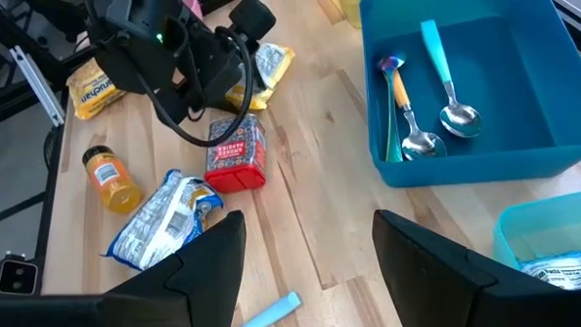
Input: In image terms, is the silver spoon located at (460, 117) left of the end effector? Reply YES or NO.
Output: NO
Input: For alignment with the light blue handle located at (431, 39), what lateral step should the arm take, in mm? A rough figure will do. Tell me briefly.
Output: Best guess: 174 millimeters to the right.
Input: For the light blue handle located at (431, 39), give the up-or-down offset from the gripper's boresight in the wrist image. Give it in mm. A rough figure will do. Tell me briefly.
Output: 75 millimeters up in the wrist view.
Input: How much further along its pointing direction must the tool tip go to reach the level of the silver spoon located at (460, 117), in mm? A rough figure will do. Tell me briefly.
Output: 245 millimeters forward.
